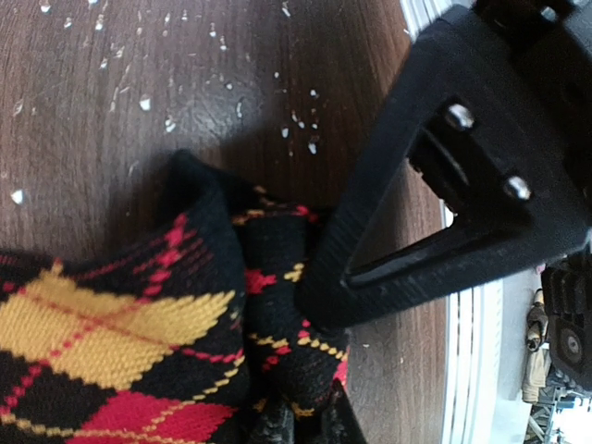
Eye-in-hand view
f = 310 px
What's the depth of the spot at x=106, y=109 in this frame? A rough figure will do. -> 7 cm
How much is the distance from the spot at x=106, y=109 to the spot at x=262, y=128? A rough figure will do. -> 5 cm
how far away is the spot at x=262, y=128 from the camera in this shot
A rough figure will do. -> 10 cm
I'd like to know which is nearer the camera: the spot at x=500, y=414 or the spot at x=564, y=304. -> The spot at x=564, y=304
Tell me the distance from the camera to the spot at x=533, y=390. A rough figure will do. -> 36 cm
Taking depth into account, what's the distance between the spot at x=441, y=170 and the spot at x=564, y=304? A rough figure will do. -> 8 cm
